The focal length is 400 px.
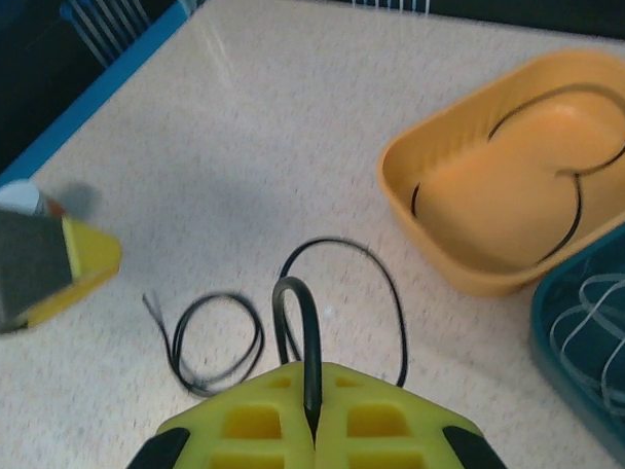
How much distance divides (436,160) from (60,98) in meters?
0.561

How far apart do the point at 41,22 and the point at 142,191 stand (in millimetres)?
303

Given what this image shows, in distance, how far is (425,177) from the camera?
39.5cm

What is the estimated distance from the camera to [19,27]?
525 mm

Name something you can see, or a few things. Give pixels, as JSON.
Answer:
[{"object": "orange tub", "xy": [462, 261]}]

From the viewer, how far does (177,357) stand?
360mm

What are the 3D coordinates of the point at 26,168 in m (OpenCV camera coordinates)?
(-0.408, -0.095, 0.564)

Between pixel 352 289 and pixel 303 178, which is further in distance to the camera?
pixel 303 178

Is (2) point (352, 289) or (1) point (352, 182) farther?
(1) point (352, 182)

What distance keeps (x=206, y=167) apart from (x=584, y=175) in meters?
0.392

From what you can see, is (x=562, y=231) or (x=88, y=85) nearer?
(x=562, y=231)

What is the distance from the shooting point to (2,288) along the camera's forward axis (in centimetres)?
18.4

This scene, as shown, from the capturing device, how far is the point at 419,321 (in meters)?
0.336

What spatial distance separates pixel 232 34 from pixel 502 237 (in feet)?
1.603

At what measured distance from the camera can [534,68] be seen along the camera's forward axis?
0.371 metres

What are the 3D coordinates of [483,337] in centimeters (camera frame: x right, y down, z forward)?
(13.6, 8.2, 31.9)

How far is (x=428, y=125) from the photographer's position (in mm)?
359

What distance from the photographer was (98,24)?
610 mm
